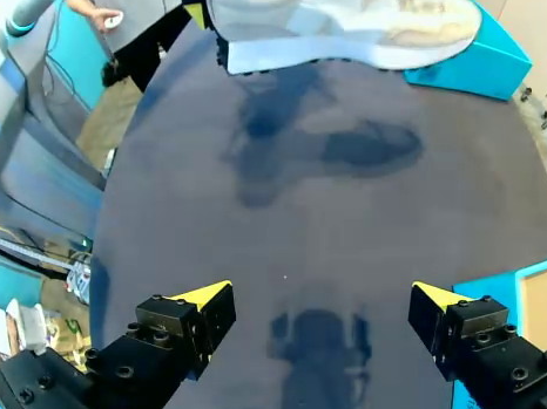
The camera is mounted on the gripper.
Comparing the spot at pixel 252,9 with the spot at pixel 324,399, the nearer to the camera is the spot at pixel 252,9.
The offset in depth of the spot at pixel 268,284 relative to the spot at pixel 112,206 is -100mm.
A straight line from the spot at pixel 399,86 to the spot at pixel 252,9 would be 386mm long.
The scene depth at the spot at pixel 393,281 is 299mm.
